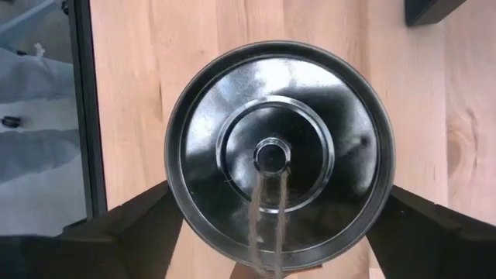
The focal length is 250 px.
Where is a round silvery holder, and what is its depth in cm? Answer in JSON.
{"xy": [277, 112], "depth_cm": 8.1}
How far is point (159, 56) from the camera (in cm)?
18.5
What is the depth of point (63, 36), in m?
0.204
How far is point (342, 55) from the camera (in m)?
0.159
